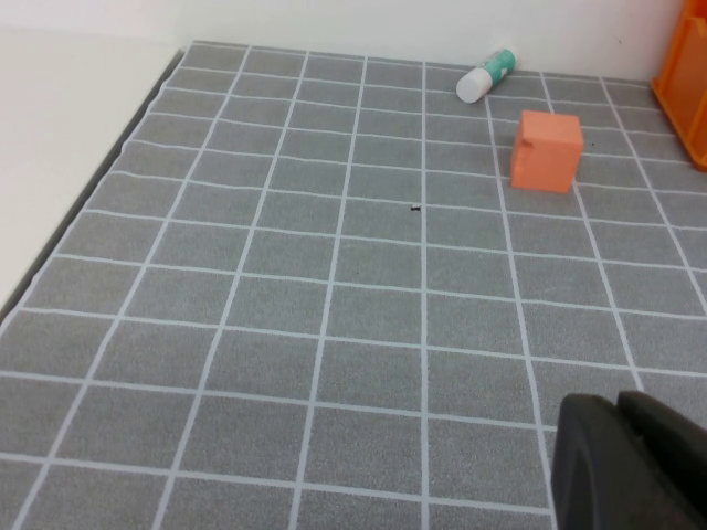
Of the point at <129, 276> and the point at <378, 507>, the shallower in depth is the point at <378, 507>.
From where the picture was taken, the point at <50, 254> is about 0.36 metres away.
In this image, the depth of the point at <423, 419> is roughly 0.29 metres.
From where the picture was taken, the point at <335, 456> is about 0.27 metres away.
